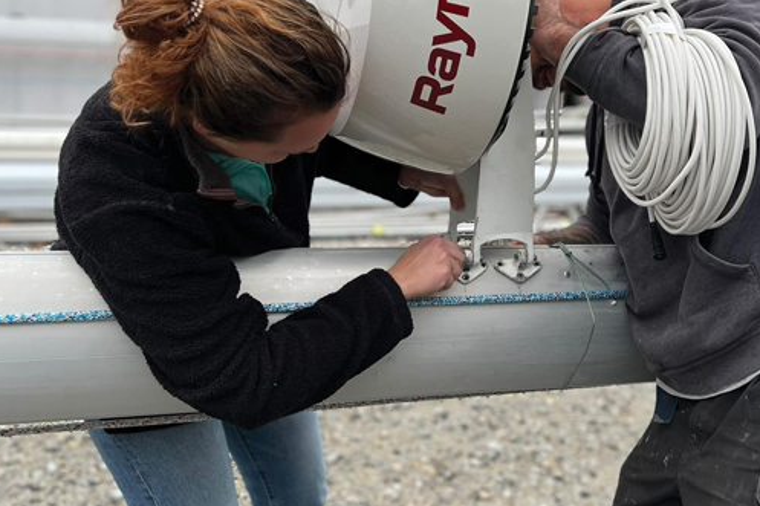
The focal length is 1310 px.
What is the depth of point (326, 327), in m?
1.67
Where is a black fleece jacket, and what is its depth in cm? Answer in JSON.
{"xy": [193, 274], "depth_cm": 162.6}
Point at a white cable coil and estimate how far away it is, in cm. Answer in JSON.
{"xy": [675, 110], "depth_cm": 158.9}
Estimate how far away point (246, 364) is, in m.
1.61
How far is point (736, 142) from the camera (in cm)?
157.5
